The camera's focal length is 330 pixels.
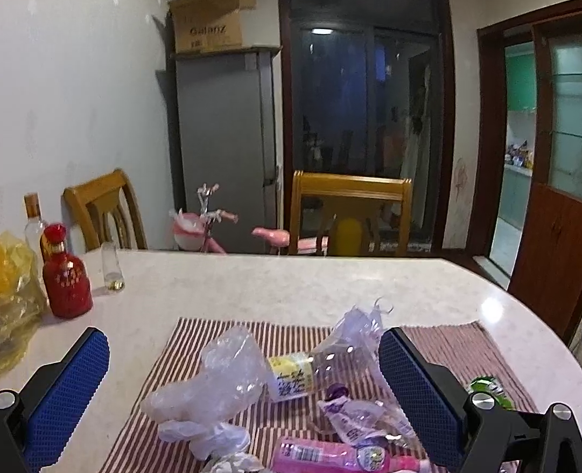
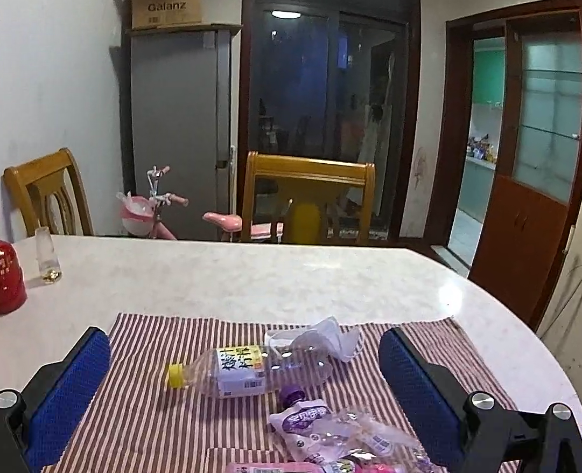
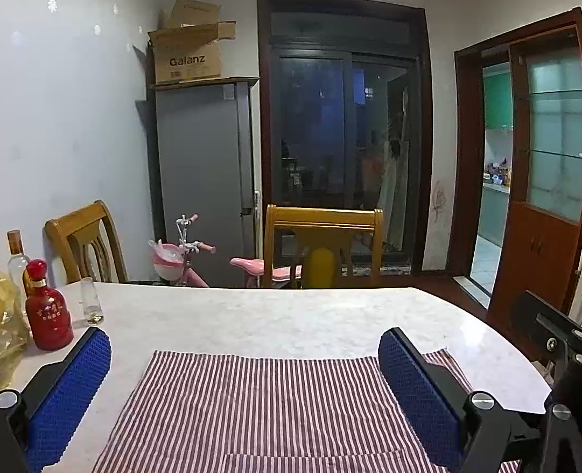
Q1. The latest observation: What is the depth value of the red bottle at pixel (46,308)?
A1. 0.52 m

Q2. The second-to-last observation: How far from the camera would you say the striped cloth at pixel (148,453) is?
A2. 0.27 m

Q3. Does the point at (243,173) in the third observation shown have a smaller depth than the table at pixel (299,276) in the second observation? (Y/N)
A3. N

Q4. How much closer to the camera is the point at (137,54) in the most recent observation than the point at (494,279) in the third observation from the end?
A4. 0.82 m

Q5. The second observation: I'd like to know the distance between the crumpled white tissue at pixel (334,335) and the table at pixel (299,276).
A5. 0.29 m

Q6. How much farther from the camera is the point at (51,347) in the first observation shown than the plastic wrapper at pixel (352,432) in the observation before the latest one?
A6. 0.15 m

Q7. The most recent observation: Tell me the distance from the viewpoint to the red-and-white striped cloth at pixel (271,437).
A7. 0.42 m

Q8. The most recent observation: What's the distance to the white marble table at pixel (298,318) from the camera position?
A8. 0.76 m

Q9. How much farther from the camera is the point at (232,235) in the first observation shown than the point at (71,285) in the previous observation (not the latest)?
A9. 1.48 m

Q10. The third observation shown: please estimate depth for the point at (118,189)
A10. 1.46 m

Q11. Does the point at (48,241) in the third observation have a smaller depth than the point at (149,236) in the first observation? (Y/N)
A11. Y

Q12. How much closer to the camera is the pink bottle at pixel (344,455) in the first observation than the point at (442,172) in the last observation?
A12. 2.44 m

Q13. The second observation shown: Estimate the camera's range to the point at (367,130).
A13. 2.82 m

